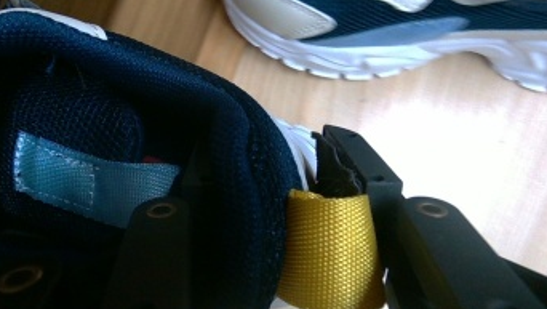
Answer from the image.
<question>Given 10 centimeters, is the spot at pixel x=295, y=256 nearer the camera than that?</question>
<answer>yes</answer>
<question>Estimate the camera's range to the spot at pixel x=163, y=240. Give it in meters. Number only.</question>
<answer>0.064</answer>
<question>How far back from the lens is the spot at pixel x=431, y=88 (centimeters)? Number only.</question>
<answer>19.0</answer>
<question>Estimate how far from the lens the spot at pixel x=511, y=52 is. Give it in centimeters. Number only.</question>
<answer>16.9</answer>
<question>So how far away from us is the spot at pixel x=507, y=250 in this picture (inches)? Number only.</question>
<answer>7.2</answer>
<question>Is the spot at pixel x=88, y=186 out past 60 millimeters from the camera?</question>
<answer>yes</answer>
